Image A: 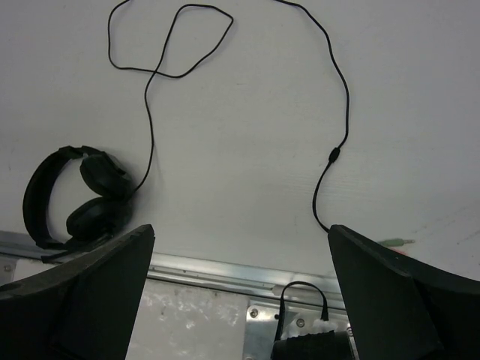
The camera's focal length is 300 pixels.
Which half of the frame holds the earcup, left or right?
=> Left.
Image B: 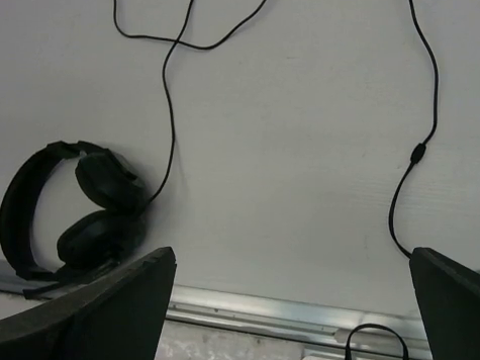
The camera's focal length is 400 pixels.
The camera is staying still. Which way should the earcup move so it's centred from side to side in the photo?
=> Right.
